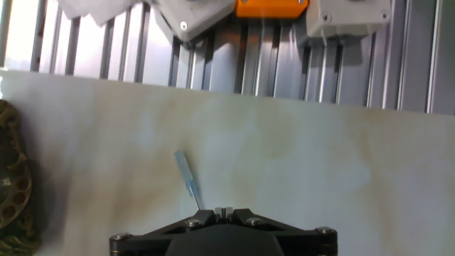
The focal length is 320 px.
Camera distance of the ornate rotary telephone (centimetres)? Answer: 33.0
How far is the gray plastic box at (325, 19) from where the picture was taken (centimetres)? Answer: 31.4
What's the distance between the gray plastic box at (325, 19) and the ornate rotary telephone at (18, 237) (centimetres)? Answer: 37.9
